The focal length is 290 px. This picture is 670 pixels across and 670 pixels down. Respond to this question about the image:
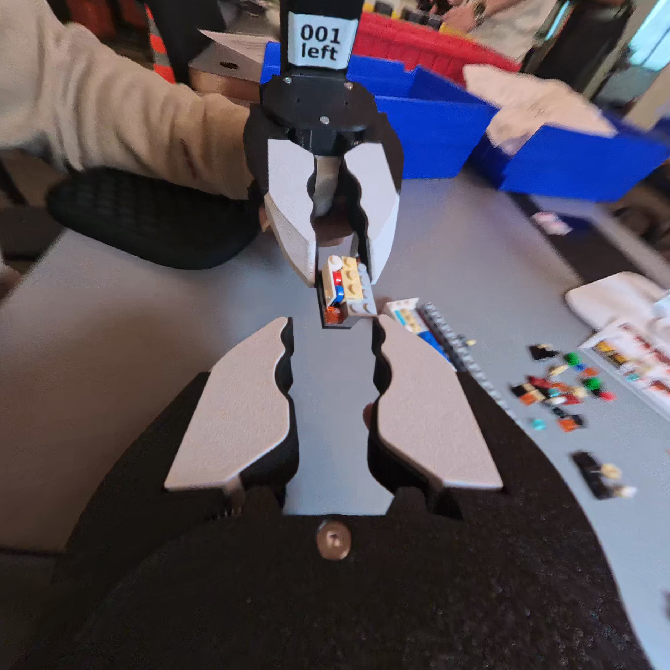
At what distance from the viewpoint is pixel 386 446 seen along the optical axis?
7.0 centimetres

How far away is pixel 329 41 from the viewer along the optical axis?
17.3 centimetres

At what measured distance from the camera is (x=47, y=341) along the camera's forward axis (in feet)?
0.63

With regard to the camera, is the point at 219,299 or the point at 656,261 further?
the point at 656,261

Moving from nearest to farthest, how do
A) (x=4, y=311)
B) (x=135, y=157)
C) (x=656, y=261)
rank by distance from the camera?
(x=4, y=311), (x=135, y=157), (x=656, y=261)

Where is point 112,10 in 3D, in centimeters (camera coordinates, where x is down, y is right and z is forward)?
(-324.2, -221.8, 292.7)

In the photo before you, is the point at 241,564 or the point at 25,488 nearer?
the point at 241,564

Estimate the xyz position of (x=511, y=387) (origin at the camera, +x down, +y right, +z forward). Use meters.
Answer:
(0.044, 0.145, 0.236)

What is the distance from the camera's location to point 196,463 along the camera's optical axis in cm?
6.5

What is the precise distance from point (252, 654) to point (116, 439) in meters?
0.17

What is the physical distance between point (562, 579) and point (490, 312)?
0.28 meters

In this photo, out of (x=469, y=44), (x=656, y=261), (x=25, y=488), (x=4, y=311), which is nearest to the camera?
(x=25, y=488)

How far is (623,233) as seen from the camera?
1.581ft

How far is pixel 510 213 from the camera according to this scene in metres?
0.45

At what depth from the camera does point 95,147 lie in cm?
27.4

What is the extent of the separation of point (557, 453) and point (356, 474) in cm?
15.0

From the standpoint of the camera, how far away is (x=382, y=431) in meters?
0.07

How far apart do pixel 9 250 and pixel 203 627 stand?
48.5cm

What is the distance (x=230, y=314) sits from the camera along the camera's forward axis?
0.23 m

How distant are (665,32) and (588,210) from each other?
256.11 inches

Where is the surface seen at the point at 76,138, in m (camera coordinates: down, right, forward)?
(-0.182, -0.241, 0.271)

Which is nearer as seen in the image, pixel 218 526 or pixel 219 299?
pixel 218 526

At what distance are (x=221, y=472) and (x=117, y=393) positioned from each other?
0.525 feet
